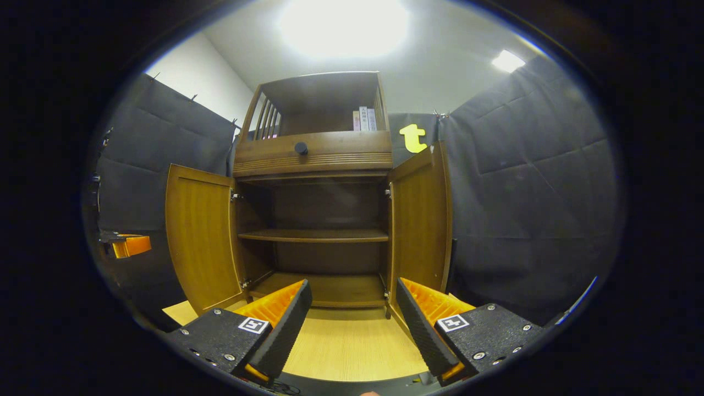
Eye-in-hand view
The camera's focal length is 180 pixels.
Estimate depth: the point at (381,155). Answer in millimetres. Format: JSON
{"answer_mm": 513}
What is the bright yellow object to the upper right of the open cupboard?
It is a yellow shape that looks like a lowercase letter t.
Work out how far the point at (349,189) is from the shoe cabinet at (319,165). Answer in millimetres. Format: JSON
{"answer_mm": 284}
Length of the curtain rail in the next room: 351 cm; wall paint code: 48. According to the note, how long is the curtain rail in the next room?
351 cm
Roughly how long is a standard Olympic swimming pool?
50 metres
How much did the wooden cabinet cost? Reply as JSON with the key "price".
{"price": "cannot tell from the photo"}
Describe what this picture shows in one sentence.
A fisheye view past two black and orange gripper fingers shows a brown wooden cabinet with its two doors open and its shelves empty, with dark cloth hung on either side.
